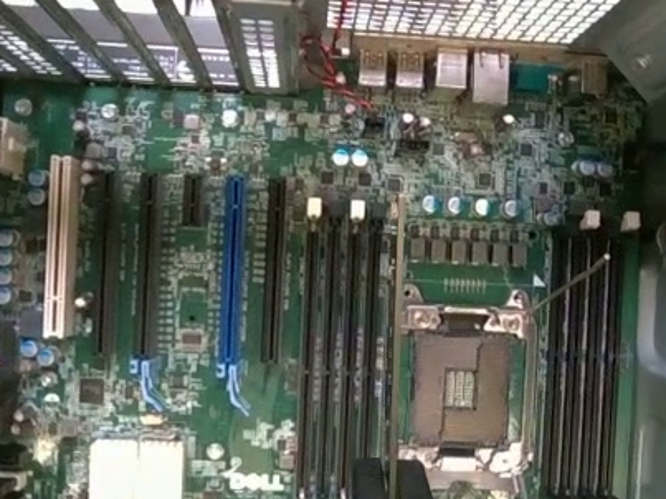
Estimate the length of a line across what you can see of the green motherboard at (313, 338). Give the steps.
Physical size ≈ 26.5 cm
Edge pixels: (18, 348), (555, 331)
Size in pixels = √((555 - 18)² + (348 - 331)²) = 537 px
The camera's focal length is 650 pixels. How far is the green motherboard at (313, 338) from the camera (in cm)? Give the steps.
Depth = focal length · physical size / size in pixels = 650 · 26.5 / 537 = 32.1 cm
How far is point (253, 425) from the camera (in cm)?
32.4
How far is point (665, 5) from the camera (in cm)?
22.9
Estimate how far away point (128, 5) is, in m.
0.226
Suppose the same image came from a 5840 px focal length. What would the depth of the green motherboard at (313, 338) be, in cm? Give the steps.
Depth = focal length · physical size / size in pixels = 5840 · 26.5 / 537 = 288.2 cm
